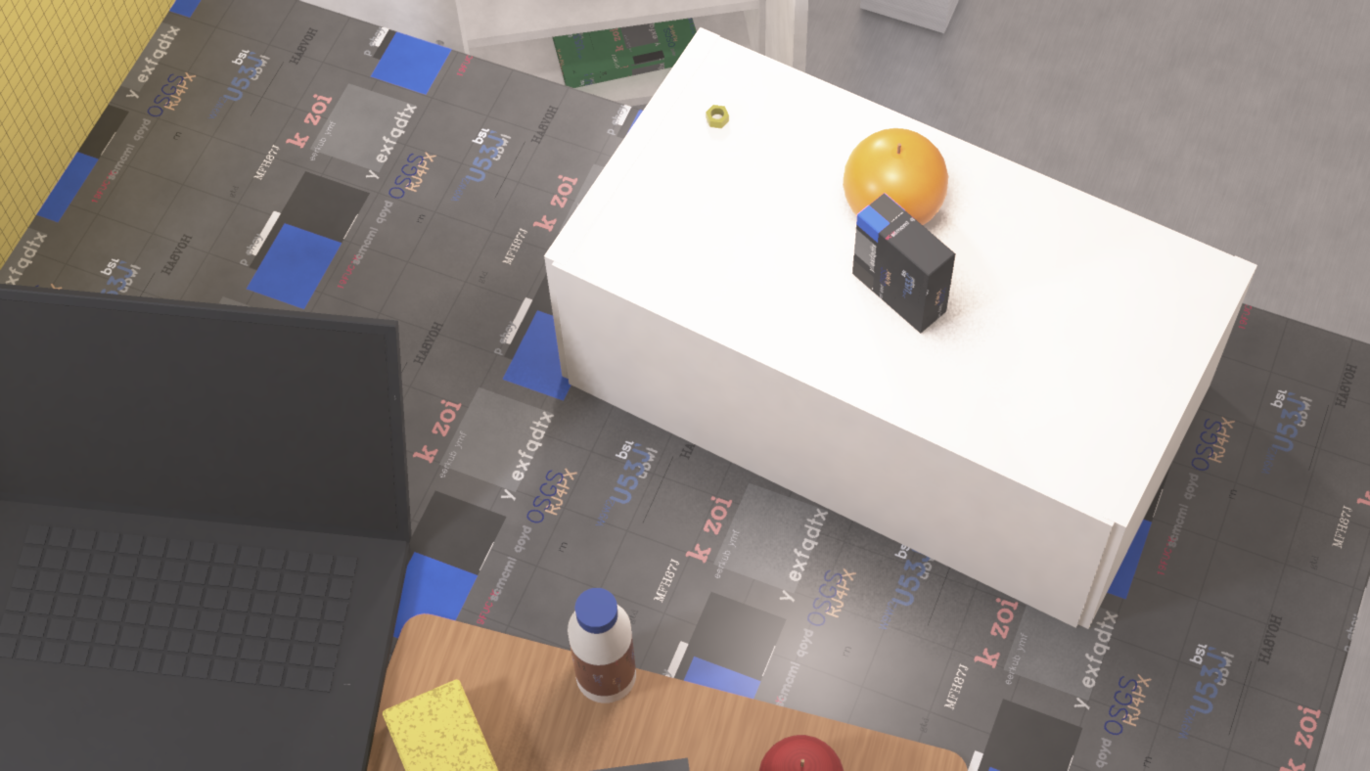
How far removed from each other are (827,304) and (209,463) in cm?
49.1

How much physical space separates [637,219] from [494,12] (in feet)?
4.10

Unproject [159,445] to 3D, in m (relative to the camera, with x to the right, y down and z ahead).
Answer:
(-0.403, 0.046, 1.666)

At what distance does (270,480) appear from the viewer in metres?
1.68

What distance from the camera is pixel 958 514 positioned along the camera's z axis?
1.61 meters

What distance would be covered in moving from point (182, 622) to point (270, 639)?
0.07 m

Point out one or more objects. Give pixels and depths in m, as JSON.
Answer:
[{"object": "laptop", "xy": [196, 533], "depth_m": 1.704}, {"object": "bottle", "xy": [602, 647], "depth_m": 1.554}]

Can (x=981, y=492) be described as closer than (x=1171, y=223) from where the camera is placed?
Yes

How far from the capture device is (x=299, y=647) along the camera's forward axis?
1.66 metres

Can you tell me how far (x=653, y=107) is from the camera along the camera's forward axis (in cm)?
168.3

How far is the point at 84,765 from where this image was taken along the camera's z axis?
1614mm

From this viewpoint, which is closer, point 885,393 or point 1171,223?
point 885,393

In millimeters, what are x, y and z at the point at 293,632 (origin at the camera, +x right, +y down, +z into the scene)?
(-300, 189, 1662)

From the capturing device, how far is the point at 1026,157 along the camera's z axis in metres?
2.92

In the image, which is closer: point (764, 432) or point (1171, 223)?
point (764, 432)

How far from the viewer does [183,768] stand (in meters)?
1.61

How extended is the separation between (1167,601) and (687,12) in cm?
136.2

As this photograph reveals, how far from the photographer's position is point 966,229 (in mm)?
1624
